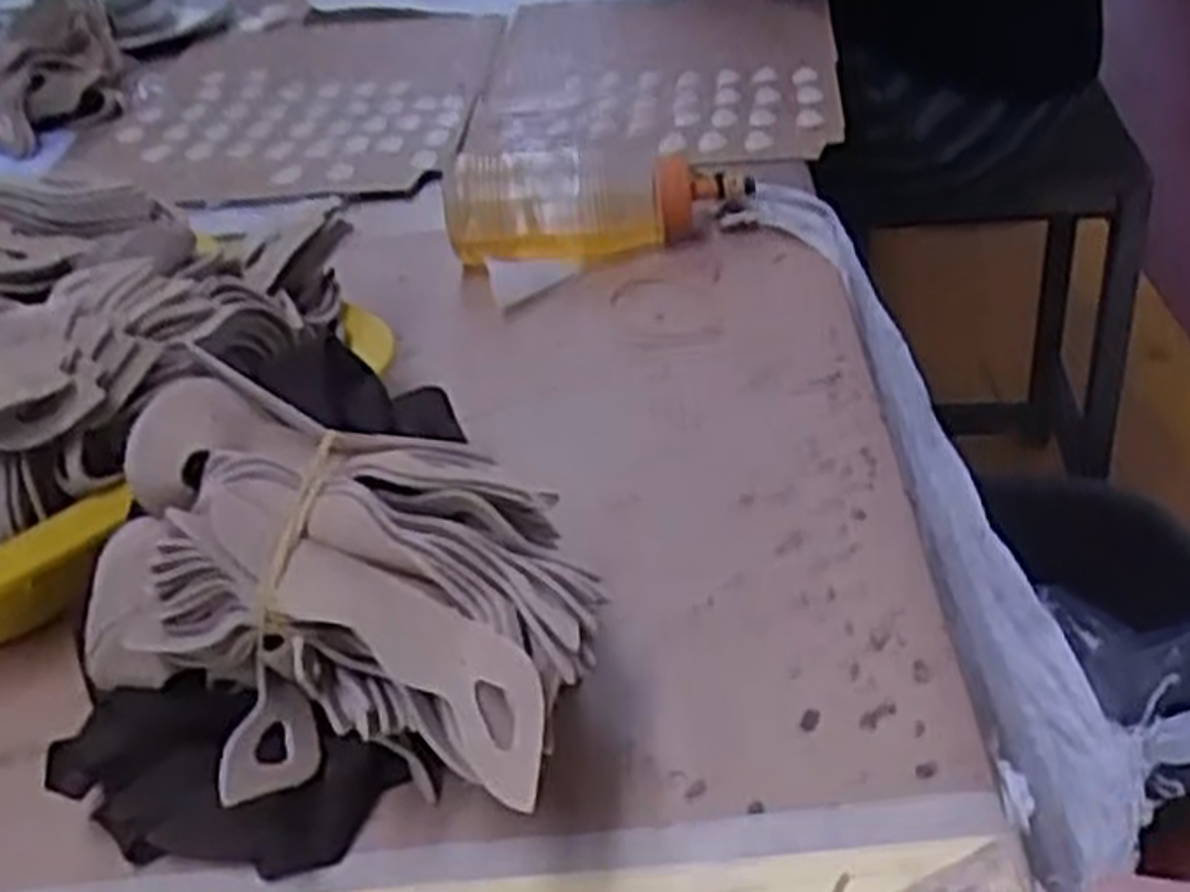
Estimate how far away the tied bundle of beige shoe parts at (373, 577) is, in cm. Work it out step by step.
Endpoints: (90, 588), (603, 591)
True size: about 13.7 cm
Size in the image = sqrt((603 - 90)^2 + (591 - 588)^2) = 513 px
Focal length: about 1310 px
Depth = focal length * true size / size in the image = 1310 * 13.7 / 513 = 35.0 cm
